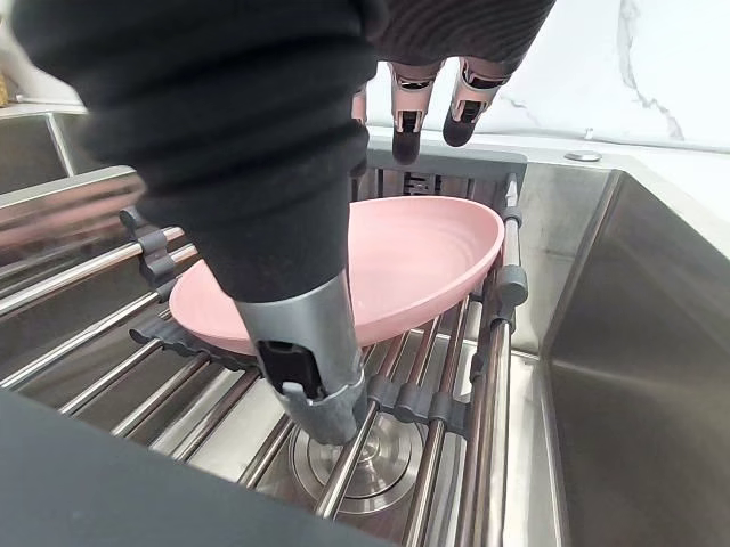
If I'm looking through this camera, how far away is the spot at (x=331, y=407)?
Approx. 0.084 m

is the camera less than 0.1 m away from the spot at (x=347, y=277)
Yes

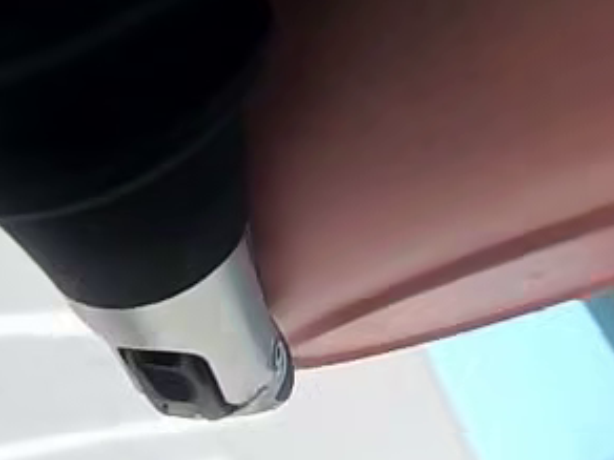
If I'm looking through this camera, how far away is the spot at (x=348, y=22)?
Approx. 0.069 m

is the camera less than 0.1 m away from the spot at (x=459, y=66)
Yes

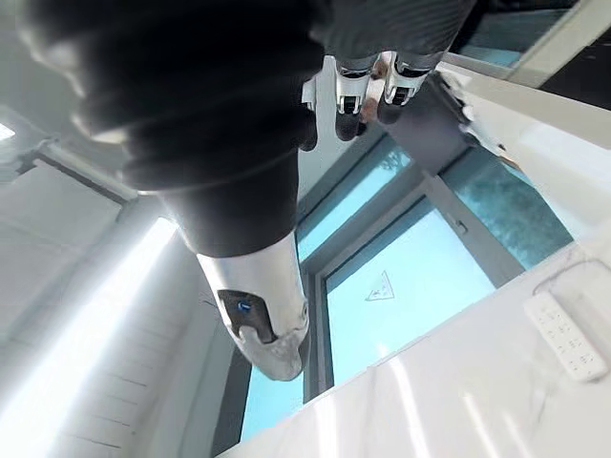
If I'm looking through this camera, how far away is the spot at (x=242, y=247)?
Approx. 0.066 m

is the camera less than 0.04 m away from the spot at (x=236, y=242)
No

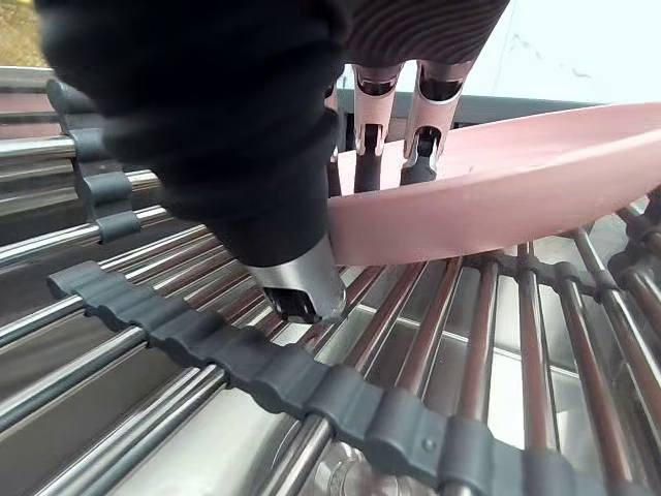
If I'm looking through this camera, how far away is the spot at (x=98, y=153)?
Approx. 0.139 m

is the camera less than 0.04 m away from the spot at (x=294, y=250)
No

